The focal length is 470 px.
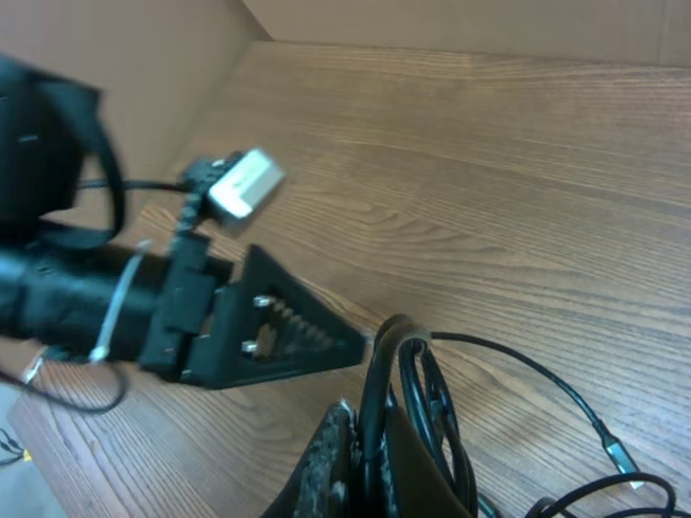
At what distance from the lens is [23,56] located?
697 mm

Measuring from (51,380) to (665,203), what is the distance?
90.8 cm

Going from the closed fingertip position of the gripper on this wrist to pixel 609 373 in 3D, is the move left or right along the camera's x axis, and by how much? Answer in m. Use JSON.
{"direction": "right", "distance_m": 0.225}

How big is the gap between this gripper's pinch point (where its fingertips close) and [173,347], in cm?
13.4

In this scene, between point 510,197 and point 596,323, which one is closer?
point 596,323

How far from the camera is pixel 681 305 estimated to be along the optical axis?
1.262 feet

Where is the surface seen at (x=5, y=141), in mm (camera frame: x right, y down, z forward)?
(-133, -46, 192)

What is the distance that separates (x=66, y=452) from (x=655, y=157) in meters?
0.853

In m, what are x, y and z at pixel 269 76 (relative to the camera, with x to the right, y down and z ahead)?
(-0.134, -0.327, 0.848)

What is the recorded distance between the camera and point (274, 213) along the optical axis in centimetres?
69.2

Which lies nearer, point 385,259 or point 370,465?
point 370,465

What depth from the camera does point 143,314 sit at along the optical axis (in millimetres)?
218

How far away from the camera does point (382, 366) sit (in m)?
0.101

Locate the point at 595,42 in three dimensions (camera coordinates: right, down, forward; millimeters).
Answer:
(283, -245, 504)

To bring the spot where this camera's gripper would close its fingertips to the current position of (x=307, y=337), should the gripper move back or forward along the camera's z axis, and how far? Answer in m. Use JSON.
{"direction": "forward", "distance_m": 0.132}

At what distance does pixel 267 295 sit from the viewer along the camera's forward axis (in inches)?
8.69

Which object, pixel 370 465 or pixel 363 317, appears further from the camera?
pixel 363 317

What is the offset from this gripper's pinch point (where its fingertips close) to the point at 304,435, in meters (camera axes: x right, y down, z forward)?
(-0.051, 0.160, 0.425)

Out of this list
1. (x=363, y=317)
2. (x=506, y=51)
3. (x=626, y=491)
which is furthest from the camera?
(x=506, y=51)

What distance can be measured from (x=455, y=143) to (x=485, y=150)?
0.044 metres

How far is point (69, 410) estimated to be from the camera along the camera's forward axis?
0.741 metres

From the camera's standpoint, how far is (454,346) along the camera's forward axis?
474 mm

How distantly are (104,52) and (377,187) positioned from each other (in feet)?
1.680

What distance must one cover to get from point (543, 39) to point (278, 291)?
50.3cm

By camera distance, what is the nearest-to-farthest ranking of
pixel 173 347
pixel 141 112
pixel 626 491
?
pixel 173 347
pixel 626 491
pixel 141 112

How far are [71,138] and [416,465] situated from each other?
20.5 cm

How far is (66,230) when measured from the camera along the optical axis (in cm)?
22.9
